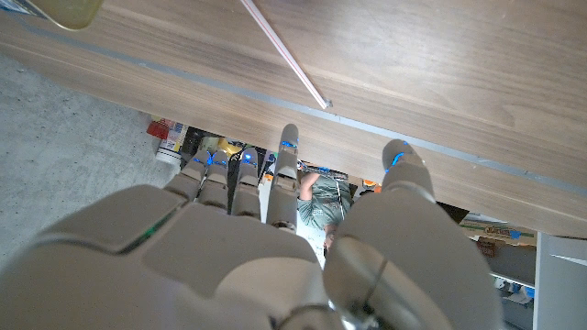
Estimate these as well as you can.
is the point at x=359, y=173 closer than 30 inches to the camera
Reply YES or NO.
YES
